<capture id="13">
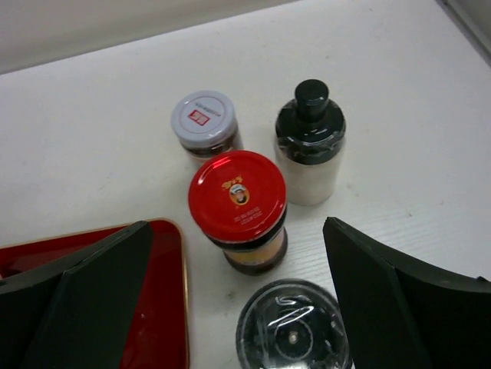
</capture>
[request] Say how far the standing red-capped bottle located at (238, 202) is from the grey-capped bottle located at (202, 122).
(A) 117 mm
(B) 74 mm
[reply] (A)
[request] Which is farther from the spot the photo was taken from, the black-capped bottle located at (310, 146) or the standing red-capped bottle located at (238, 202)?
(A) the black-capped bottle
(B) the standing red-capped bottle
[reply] (A)
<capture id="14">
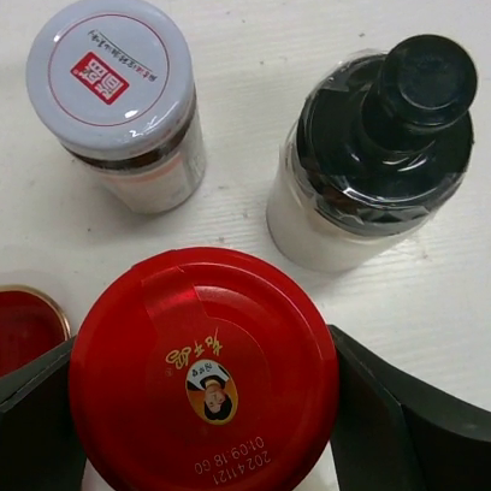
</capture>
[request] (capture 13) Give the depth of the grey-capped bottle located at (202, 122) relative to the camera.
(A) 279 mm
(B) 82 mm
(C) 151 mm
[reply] (A)
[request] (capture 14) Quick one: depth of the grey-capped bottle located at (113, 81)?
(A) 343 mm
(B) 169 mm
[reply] (B)
